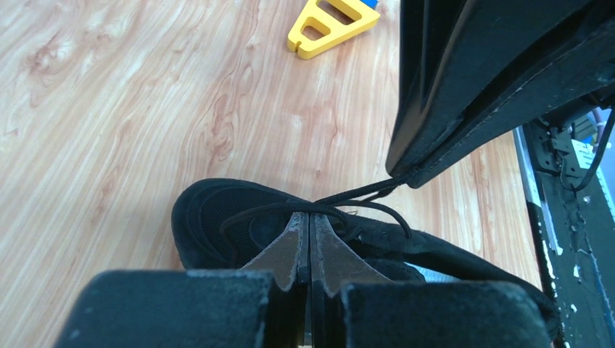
> Given the point at (401, 208) and the point at (389, 49), return the one farther from the camera.
the point at (389, 49)
> Range to the point at (441, 98)?
0.090 metres
> Which one is farther, camera-wise: the point at (223, 17) or the point at (70, 222)?
the point at (223, 17)
